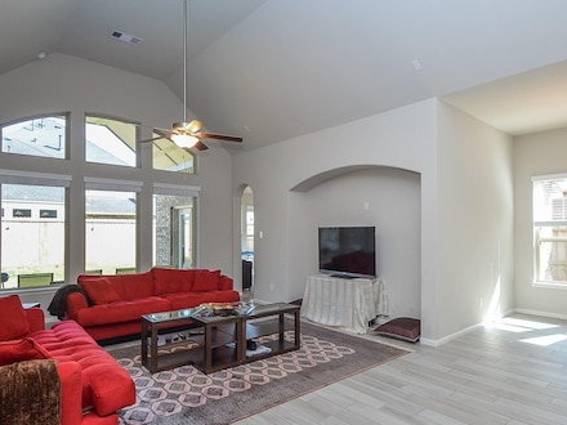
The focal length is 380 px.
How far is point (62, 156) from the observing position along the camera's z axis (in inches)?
278

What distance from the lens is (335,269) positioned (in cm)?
647

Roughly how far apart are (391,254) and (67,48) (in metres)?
6.21

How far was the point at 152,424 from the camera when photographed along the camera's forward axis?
3.08 meters

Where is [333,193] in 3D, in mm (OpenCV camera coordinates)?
(956, -349, 7100)

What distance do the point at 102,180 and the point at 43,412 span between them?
18.3 feet

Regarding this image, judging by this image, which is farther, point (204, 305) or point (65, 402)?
point (204, 305)

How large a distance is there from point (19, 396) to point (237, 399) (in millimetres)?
1683

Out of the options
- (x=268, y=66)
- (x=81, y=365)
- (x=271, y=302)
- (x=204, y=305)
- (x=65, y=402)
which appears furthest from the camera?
(x=271, y=302)

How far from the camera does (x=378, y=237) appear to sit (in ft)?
20.5

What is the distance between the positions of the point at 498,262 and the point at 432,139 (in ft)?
8.66

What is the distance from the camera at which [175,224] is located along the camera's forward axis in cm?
832

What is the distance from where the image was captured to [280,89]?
608 centimetres

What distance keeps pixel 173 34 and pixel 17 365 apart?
193 inches

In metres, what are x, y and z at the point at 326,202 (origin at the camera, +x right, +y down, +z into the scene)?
(0.85, -0.18, 7.21)

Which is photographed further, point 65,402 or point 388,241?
point 388,241

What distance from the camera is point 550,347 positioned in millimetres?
4411

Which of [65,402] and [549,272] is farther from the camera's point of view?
[549,272]

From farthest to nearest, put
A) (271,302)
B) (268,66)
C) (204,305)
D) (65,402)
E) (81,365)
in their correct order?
(271,302) > (268,66) > (204,305) > (81,365) > (65,402)

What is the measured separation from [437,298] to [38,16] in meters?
5.80

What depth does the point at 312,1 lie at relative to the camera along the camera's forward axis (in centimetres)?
440

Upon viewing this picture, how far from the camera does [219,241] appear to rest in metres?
8.49

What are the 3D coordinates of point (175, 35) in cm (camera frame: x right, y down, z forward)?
(-154, -260, 588)
